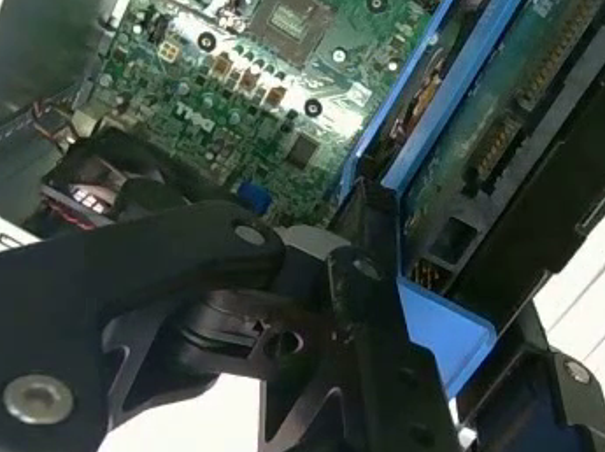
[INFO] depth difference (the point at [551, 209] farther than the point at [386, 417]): 0.045 m
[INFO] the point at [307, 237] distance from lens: 0.128 m
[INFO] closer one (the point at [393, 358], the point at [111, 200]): The point at [393, 358]
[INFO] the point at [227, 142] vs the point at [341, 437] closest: The point at [341, 437]
